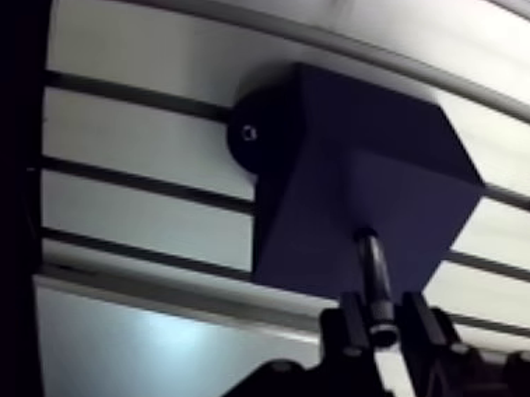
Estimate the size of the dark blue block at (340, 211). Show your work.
True size ≈ 9.9 cm
Edges: (317, 297), (375, 85)
Apparent size = √((375 - 317)² + (297 - 85)²) = 220 px
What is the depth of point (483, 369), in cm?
12.6
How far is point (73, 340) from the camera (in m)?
0.34
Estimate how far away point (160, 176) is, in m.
0.27
